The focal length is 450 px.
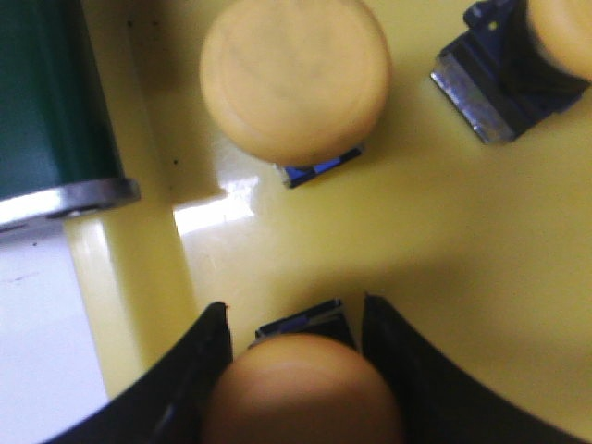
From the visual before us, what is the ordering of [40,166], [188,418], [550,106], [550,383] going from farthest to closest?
1. [550,383]
2. [550,106]
3. [40,166]
4. [188,418]

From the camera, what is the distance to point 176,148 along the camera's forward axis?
16.9cm

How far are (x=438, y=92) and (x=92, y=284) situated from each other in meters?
0.136

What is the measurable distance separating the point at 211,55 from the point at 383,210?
9.4 cm

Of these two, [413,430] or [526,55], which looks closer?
[413,430]

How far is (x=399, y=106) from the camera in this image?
6.60 inches

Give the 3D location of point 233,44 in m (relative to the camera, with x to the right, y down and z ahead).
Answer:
(-0.012, -0.034, 0.093)

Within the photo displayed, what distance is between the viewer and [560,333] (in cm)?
16.6

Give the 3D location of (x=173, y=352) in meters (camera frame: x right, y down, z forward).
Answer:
(-0.023, 0.027, 0.088)

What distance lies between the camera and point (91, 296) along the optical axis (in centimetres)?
14.2

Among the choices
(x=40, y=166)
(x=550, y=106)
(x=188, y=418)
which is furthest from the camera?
(x=550, y=106)

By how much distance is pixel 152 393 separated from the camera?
75 millimetres

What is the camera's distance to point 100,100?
0.371 feet

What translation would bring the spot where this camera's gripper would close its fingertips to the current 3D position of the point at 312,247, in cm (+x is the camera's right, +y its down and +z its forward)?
(0.4, -1.9, 5.2)

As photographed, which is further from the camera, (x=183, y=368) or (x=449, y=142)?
(x=449, y=142)

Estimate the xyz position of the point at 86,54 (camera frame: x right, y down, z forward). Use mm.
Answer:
(-50, -38, 112)

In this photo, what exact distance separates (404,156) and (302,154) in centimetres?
8.3

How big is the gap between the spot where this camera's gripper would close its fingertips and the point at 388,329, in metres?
0.029

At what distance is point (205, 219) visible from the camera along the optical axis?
0.169m

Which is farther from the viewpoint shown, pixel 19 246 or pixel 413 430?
pixel 19 246

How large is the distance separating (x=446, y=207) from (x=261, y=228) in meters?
0.068

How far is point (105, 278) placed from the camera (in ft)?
0.466

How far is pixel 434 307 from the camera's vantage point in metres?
0.167

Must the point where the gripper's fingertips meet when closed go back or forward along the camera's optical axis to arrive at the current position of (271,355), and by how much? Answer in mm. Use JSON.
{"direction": "back", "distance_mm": 28}

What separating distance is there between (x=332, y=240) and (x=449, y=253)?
0.043 meters

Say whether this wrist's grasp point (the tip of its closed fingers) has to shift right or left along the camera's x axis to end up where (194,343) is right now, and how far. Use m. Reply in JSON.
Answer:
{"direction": "left", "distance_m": 0.023}

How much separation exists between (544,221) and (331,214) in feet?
0.251
